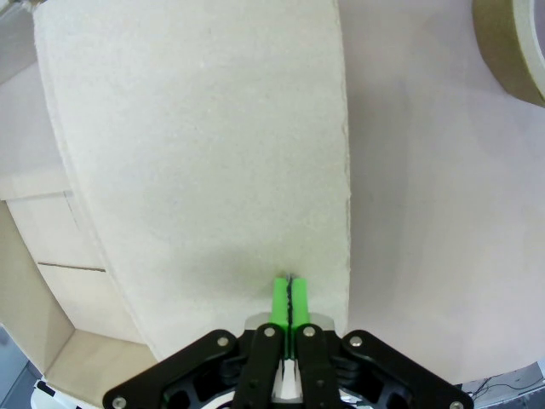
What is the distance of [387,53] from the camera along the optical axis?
0.159m

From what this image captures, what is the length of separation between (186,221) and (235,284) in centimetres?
3.9

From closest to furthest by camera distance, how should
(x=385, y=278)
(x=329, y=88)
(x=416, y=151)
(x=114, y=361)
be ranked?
(x=329, y=88), (x=416, y=151), (x=385, y=278), (x=114, y=361)

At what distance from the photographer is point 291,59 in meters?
0.098

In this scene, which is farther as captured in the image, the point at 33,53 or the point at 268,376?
the point at 33,53

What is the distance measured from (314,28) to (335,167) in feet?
0.171

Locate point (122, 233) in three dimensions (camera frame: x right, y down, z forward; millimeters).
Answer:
(-70, 10, 142)

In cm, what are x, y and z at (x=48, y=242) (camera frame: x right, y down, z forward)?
(-26.0, 3.5, 30.7)

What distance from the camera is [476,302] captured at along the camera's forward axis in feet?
0.753

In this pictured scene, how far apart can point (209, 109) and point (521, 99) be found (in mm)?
196

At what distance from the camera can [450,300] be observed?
0.768 feet

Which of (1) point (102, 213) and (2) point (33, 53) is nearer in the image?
(1) point (102, 213)

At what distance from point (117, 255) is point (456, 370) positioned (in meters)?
0.363

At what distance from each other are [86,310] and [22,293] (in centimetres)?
9.4

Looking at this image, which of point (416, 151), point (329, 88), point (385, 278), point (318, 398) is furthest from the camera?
point (385, 278)

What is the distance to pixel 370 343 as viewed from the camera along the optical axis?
0.308 ft

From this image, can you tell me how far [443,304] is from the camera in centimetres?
23.8

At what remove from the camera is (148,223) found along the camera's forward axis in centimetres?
13.7

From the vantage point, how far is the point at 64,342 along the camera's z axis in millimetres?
357

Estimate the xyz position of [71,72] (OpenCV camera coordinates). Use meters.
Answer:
(-0.083, -0.060, 0.105)

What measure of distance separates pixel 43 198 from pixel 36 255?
0.109m

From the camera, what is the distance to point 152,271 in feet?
0.495
